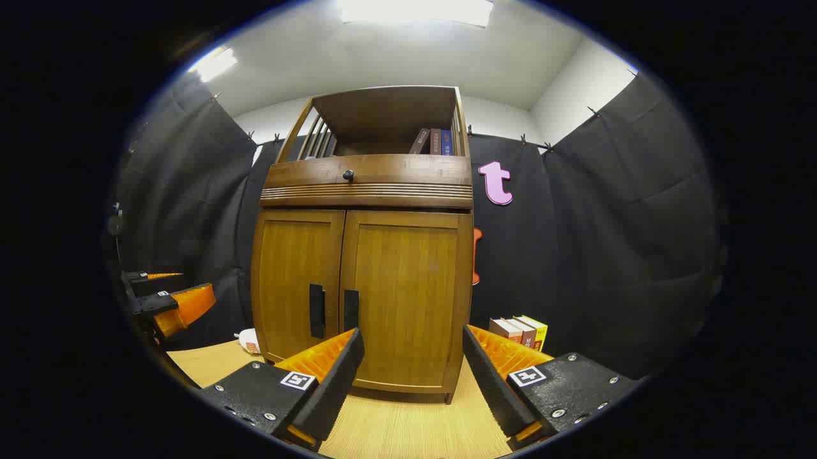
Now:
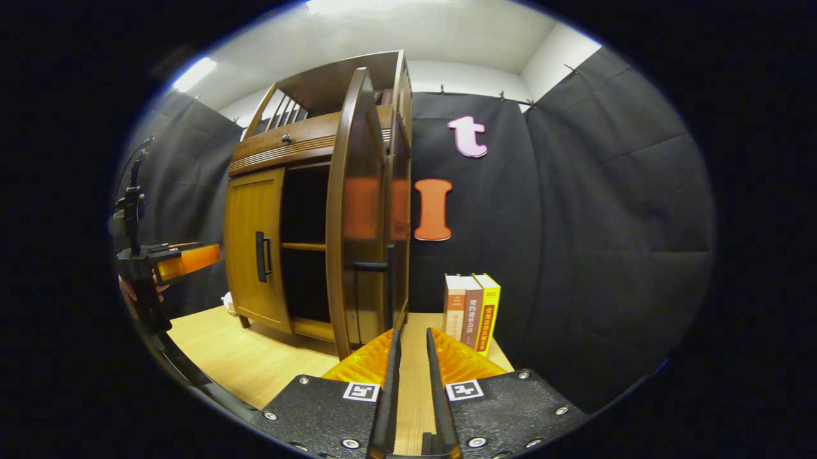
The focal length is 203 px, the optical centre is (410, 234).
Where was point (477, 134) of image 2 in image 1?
[504, 180]
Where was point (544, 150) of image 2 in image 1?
[560, 196]
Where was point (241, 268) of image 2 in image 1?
[278, 314]
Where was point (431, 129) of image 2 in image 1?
hidden
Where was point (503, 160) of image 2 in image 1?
[525, 207]
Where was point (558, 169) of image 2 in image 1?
[574, 215]
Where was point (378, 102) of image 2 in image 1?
[428, 144]
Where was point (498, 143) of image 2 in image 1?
[521, 190]
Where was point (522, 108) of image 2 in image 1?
[540, 152]
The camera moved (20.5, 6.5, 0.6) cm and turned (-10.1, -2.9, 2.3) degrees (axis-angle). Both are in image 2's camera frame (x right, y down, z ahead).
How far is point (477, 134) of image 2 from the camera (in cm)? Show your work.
Match in image 1: (504, 180)
Lens distortion: too large to triangulate
Depth ≈ 93.6 cm
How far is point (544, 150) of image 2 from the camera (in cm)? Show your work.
Match in image 1: (560, 196)
Lens distortion: too large to triangulate
Depth ≈ 83.4 cm
